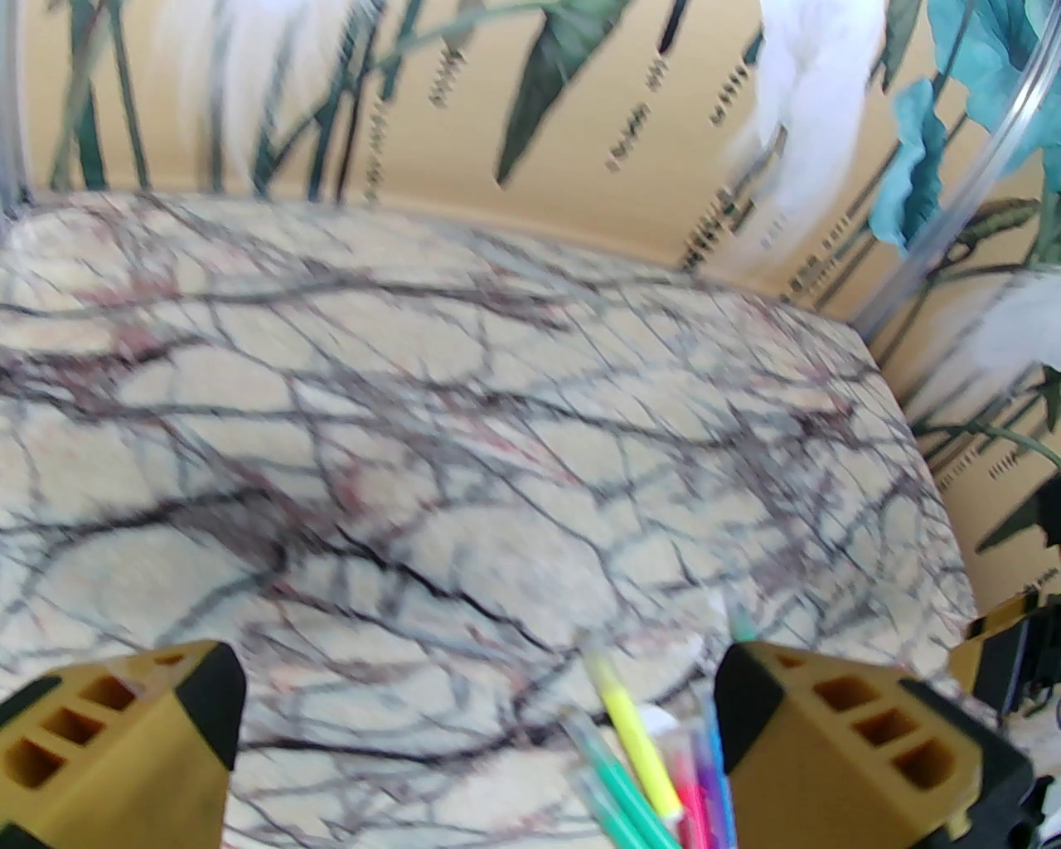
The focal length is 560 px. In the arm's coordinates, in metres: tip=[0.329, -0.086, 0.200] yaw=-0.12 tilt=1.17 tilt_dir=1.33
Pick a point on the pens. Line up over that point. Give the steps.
Pens: at (639, 772)
Going straight down, the gripper lands at: (350, 733)
Offset right in the image ≈ 0.161 m
Offset up in the image ≈ -0.029 m
Image right, in the arm's axes = (cos(yaw), sin(yaw)) = (cos(-0.12), sin(-0.12)) = (0.993, -0.120)
Image up, in the arm's axes = (-sin(yaw), cos(yaw)) = (0.120, 0.993)
Move = offset right × image right + offset up × image up = 0.161 × (0.993, -0.120) + (-0.029) × (0.120, 0.993) = (0.156, -0.048) m
Goal = tip + move = (0.329, -0.086) + (0.156, -0.048) = (0.485, -0.134) m
Length of the move = √(0.156² + (-0.048)²) = 0.163 m
Lined up before moving (within 0.02 m)? 0.163 ≥ 0.02, so no
